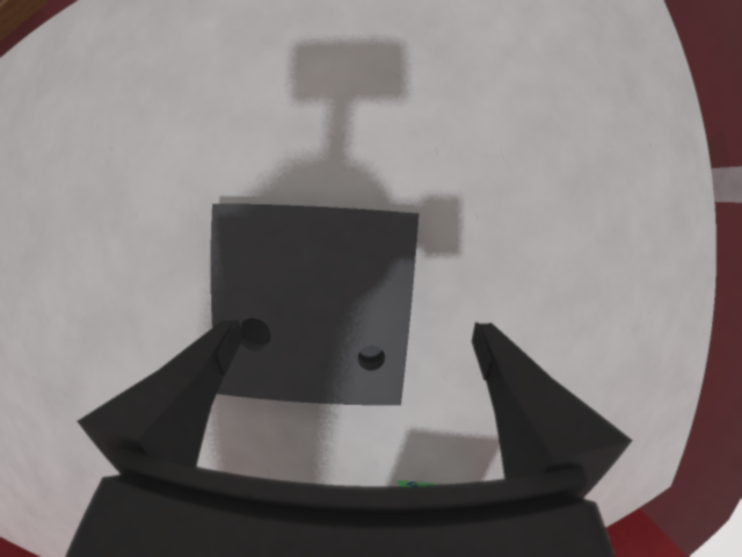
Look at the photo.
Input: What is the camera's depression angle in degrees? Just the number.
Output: 80
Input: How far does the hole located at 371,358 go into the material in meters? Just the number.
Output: 0.014
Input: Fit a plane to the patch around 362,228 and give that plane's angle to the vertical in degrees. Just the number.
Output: 90
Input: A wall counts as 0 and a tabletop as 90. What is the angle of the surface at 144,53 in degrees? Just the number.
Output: 90
